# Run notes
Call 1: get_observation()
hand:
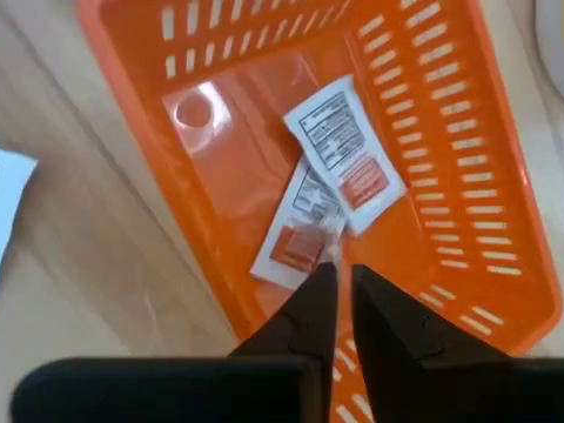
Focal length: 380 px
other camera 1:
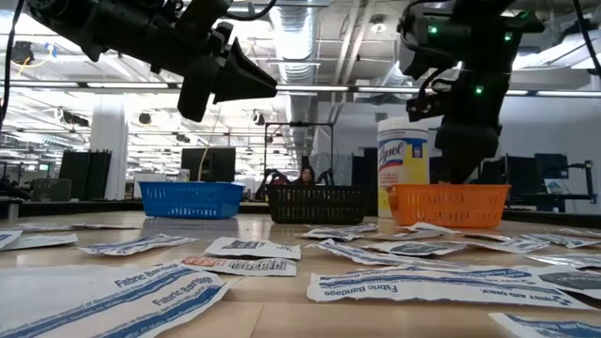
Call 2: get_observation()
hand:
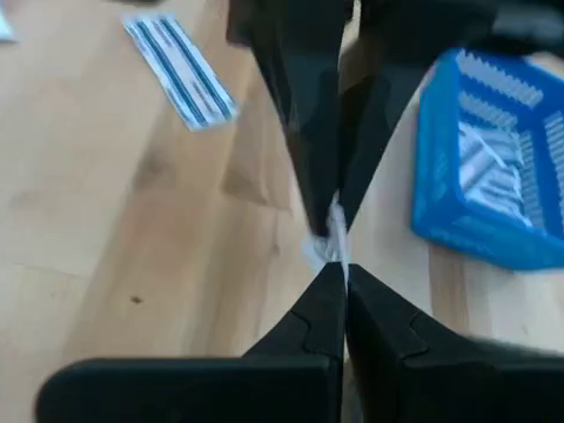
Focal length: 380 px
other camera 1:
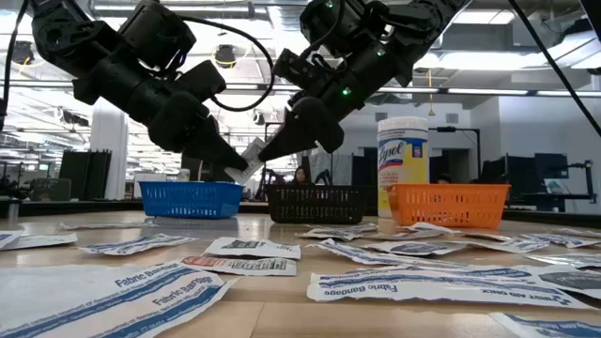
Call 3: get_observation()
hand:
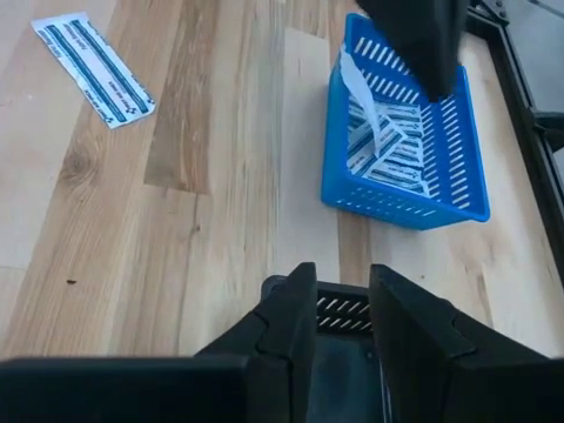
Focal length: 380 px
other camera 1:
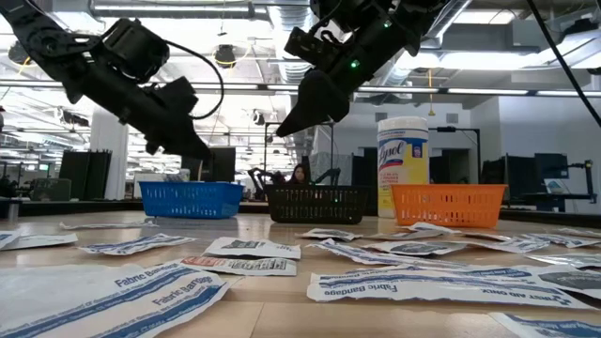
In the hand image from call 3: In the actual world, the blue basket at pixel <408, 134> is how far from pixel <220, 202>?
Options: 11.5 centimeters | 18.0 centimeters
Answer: 18.0 centimeters
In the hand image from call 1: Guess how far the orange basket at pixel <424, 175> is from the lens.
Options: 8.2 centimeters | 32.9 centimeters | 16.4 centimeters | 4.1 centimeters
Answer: 16.4 centimeters
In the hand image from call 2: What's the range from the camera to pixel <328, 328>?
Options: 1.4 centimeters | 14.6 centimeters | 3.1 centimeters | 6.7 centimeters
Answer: 6.7 centimeters
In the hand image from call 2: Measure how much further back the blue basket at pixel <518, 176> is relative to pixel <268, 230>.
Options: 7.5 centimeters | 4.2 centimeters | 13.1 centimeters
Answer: 7.5 centimeters
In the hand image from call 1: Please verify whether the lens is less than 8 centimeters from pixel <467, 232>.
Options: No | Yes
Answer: No
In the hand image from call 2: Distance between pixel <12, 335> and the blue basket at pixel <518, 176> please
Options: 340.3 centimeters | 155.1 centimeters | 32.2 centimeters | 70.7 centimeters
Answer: 32.2 centimeters
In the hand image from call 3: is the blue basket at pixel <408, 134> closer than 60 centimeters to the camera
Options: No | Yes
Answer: Yes
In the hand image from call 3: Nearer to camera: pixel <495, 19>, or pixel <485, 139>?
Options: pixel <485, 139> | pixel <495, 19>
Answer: pixel <485, 139>
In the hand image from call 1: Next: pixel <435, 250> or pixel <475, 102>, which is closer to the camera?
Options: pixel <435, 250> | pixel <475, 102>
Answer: pixel <475, 102>
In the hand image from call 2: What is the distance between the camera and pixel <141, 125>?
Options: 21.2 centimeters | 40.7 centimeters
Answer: 21.2 centimeters
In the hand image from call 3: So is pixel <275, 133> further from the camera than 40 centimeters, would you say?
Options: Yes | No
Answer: No
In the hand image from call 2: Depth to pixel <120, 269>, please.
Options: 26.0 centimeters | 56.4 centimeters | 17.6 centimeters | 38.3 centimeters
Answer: 17.6 centimeters
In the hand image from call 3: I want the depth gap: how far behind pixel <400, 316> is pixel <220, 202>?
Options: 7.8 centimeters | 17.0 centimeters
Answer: 17.0 centimeters
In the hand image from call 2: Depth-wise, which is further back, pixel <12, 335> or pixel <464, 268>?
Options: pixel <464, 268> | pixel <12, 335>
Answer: pixel <464, 268>
